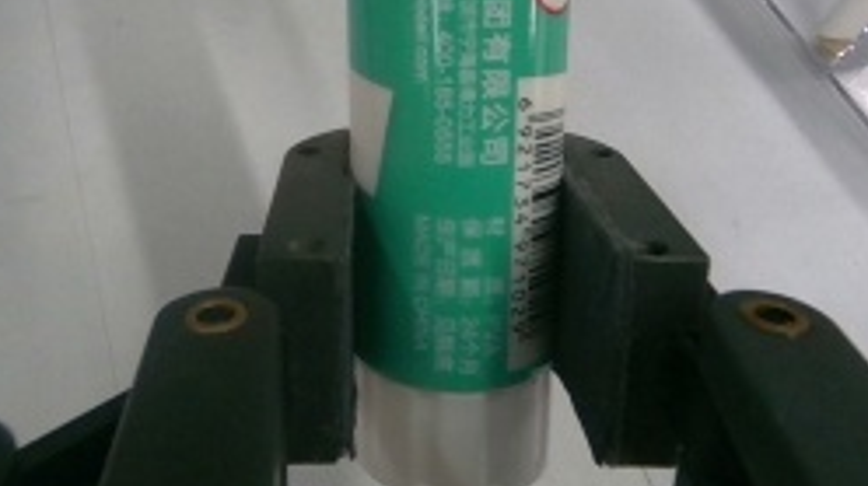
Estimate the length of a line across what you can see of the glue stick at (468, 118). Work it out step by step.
Physical span ≈ 2.3 cm
Endpoints: (351, 118), (561, 118)
Apparent span = 561 - 351 = 210 px
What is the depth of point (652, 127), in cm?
19.6
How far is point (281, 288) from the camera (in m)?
0.073
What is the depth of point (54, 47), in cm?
17.8
